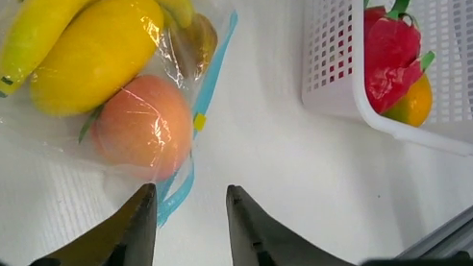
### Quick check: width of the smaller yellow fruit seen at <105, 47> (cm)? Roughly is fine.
5 cm

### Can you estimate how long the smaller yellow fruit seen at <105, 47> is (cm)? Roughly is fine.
11 cm

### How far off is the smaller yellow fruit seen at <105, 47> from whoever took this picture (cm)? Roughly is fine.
25 cm

